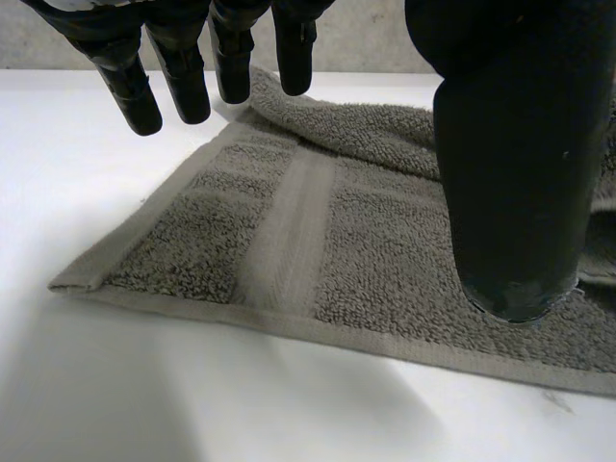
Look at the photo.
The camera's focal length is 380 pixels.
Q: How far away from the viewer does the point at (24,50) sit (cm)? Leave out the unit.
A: 52.9
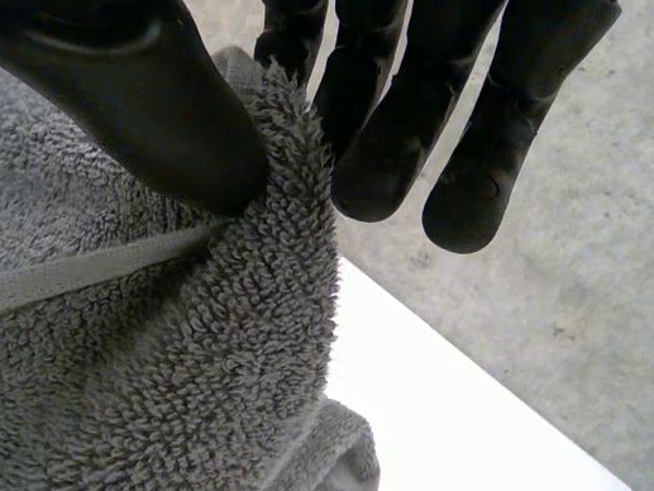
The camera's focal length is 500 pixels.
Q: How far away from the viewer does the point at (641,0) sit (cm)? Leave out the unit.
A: 62.1
